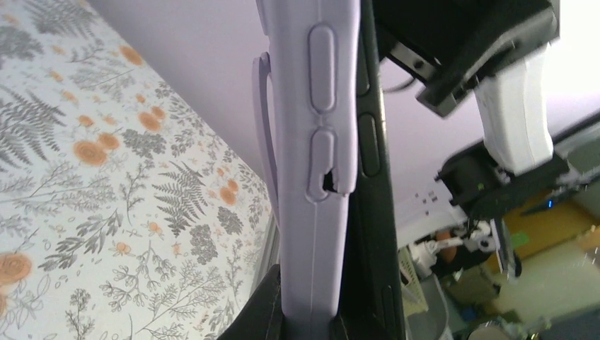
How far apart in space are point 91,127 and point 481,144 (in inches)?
22.07

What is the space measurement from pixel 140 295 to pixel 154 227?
0.322 ft

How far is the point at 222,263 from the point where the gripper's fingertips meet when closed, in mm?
436

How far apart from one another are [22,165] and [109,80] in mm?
237

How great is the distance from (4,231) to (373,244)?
0.376m

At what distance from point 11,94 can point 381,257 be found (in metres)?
0.491

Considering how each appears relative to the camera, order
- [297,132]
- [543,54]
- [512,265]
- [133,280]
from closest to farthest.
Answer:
[297,132]
[543,54]
[133,280]
[512,265]

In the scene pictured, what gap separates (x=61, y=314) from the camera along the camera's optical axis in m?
0.289

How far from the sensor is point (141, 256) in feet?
1.272

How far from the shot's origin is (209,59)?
0.684m

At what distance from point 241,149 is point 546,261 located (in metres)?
5.371

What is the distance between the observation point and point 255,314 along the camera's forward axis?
6.2 cm

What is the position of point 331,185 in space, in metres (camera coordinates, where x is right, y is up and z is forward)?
(0.005, -0.003, 0.055)

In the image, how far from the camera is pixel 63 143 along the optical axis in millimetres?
387

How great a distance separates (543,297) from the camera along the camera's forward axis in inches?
166.97

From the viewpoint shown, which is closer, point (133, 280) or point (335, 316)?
point (335, 316)

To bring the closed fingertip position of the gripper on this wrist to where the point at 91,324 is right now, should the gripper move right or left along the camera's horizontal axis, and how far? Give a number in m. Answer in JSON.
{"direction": "left", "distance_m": 0.212}

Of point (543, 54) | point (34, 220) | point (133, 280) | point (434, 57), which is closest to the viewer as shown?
point (434, 57)

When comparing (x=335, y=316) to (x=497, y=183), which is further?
(x=497, y=183)

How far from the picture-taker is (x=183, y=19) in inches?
25.55

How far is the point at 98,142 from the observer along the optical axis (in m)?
0.432

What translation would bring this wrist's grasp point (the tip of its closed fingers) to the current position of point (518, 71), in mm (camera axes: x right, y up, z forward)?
(192, 121, 175)

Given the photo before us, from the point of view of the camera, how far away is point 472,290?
5168 millimetres

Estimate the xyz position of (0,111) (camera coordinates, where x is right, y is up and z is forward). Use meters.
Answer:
(-0.345, 0.066, 0.349)

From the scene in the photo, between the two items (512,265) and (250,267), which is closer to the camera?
(250,267)

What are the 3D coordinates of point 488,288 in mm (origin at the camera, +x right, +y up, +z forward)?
(3094, -1972, 5010)

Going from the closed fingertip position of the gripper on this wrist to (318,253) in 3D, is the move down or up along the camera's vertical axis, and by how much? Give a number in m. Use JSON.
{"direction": "up", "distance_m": 0.018}
